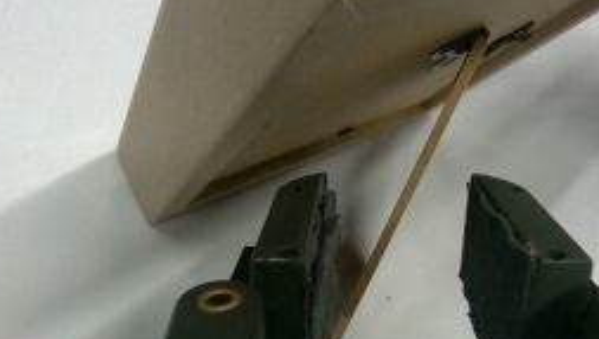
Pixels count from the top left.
the spot at 192,96 distance to camera	9.1 cm
the spot at 254,200 distance to camera	16.9 cm
the spot at 216,228 distance to camera	16.0 cm
the spot at 145,283 distance to camera	14.5 cm
the spot at 507,162 distance to camera	20.5 cm
the spot at 216,124 distance to camera	9.2 cm
distance from the spot at 507,162 to the spot at 216,228	12.2 cm
depth of the spot at 5,112	17.1 cm
